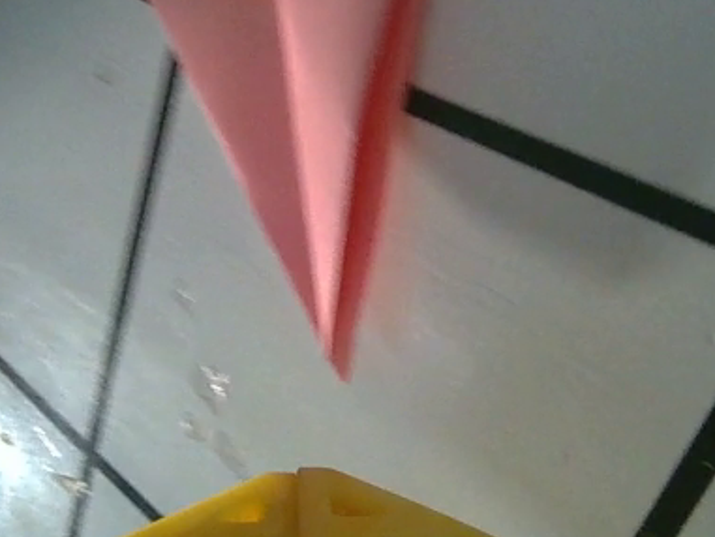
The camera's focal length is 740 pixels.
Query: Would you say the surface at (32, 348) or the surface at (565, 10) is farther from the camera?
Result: surface at (32, 348)
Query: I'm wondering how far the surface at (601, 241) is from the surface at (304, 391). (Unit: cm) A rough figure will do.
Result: 6
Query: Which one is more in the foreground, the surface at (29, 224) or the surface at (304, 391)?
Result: surface at (304, 391)
